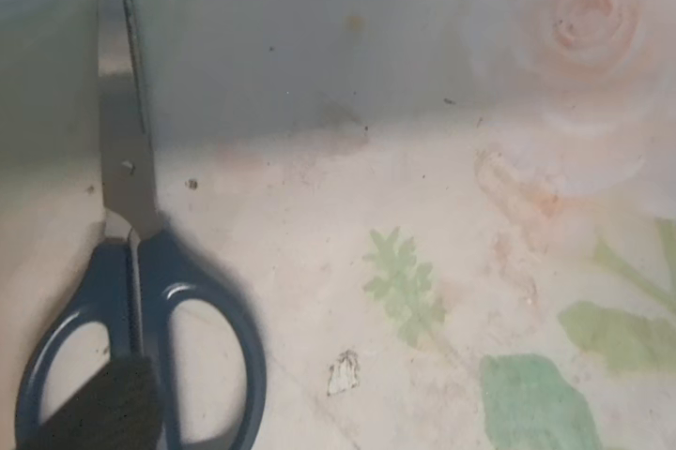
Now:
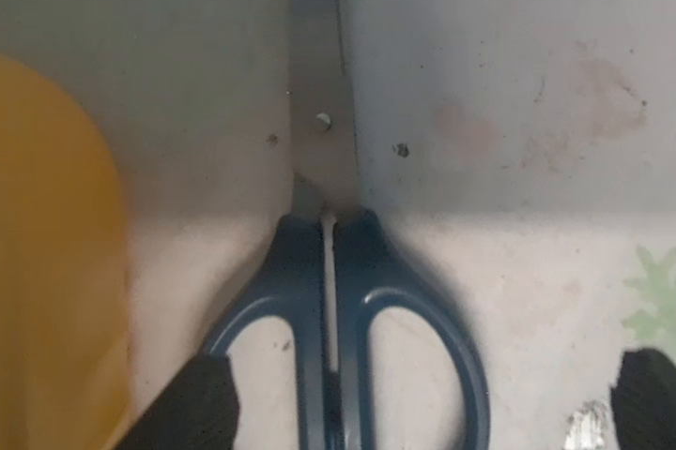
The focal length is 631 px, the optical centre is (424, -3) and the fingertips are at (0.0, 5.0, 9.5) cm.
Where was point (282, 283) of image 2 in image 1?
[97, 295]
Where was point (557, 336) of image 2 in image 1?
[317, 306]
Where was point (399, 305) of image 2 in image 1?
[192, 299]
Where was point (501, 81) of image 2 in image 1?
[264, 124]
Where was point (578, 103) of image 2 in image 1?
[320, 134]
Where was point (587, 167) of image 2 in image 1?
[329, 178]
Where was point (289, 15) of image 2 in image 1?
[99, 96]
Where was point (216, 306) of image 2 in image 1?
[45, 325]
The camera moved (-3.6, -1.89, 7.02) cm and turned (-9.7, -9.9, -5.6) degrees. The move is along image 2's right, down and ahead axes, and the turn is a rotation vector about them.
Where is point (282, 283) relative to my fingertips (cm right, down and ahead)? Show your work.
Same point in image 1: (97, 295)
Lens distortion: small
With the camera's turn undone = (97, 295) rotated by (9.7, 9.9, 5.6) degrees = (220, 134)
Disparity in y = 134 - 283 = -149 px
Pixels from centre = 134 - (-3) = 137 px
Depth = (focal length * move down - pixels from centre * move ahead) / disparity = (631 * (-1.89) - 137 * 7.02) / (-149) = (-1192.59 - 961.74) / (-149) = -2154.33 / (-149) = 14.5 cm
Right of the camera: about -3.2 cm
Down from the camera: about 6.1 cm
Offset = (right, down, depth) - fingertips = (-3.2, 6.1, 14.5) - (0.0, 5.0, 9.5) = (-3.2, 1.1, 5.0) cm
Between the fingers? no
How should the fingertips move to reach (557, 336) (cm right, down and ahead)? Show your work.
Same point in image 1: (317, 306)
Lens distortion: small
With the camera's turn undone = (317, 306) rotated by (9.7, 9.9, 5.6) degrees = (408, 173)
Disparity in y = 173 - 336 = -163 px
Pixels from centre = 173 - (-3) = 176 px
Depth = (focal length * move down - pixels from centre * move ahead) / disparity = (631 * (-1.89) - 176 * 7.02) / (-163) = (-1192.59 - 1235.52) / (-163) = -2428.11 / (-163) = 14.9 cm
Right of the camera: about 3.1 cm
Down from the camera: about 7.5 cm
Offset = (right, down, depth) - fingertips = (3.1, 7.5, 14.9) - (0.0, 5.0, 9.5) = (3.1, 2.5, 5.4) cm
Between the fingers? no
